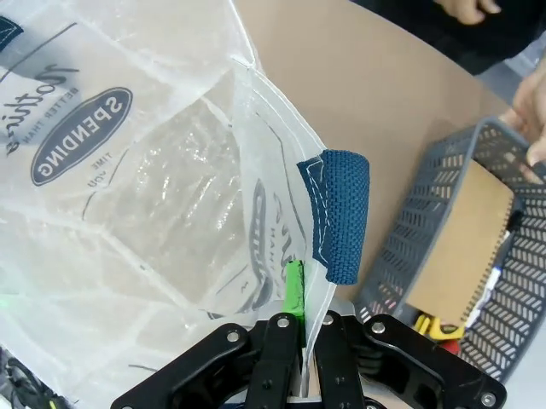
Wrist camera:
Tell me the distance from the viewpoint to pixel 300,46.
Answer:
369 mm
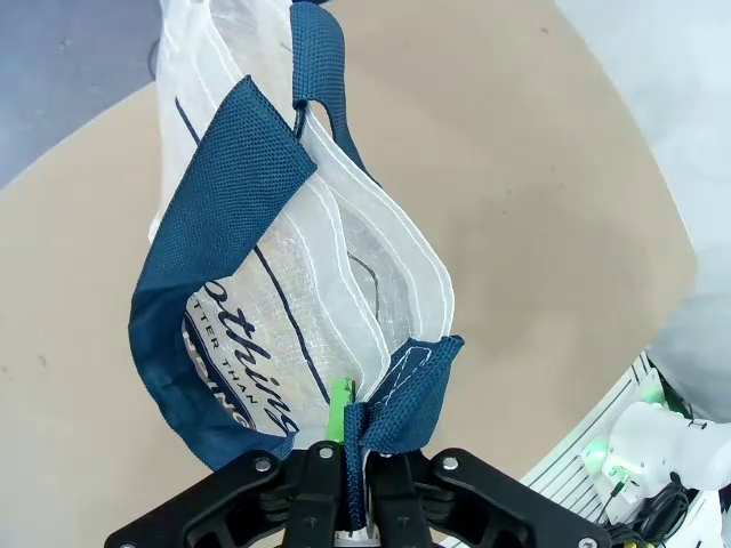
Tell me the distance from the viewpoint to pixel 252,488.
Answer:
90 mm
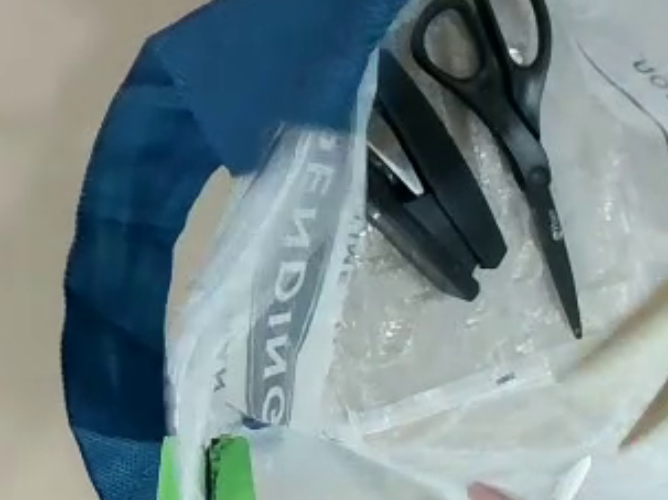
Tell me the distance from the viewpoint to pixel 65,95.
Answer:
318 mm
